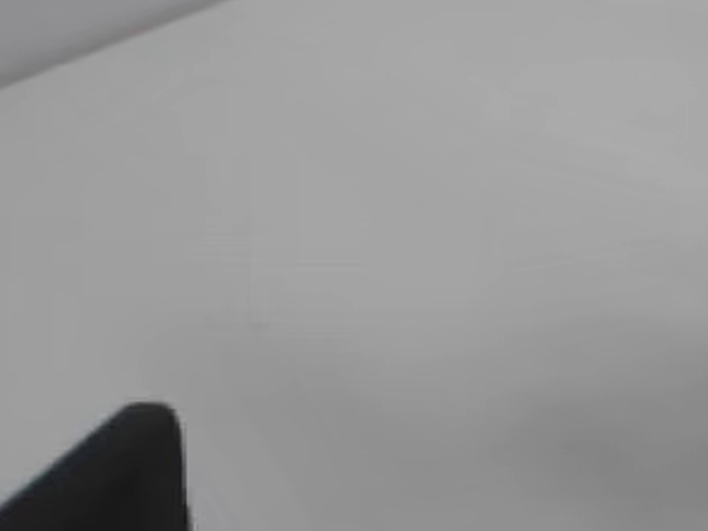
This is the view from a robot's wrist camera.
Input: does the camera sit more than 20 in from the surface at (281,410)
(A) No
(B) Yes
Output: (A) No
Input: in the picture how much farther away the surface at (15,96) is than the surface at (414,149)
(A) 4.5 in
(B) 2.5 in
Output: (B) 2.5 in
Input: depth of the surface at (400,503)
(A) 11.2 in
(B) 7.5 in
Output: (A) 11.2 in
Input: What's the camera depth reading for the surface at (486,410)?
(A) 12.0 in
(B) 18.7 in
Output: (A) 12.0 in
Input: How much distance separates the camera from the surface at (692,410)?
(A) 11.6 in
(B) 26.2 in
(C) 39.3 in
(D) 17.4 in
Output: (A) 11.6 in
Input: What is the true 3D distance from the surface at (486,410) to the surface at (400,503)?
(A) 1.4 in
(B) 0.7 in
Output: (A) 1.4 in
Input: Less than 8.9 in between the lens and the surface at (149,247)?
(A) No
(B) Yes
Output: (A) No
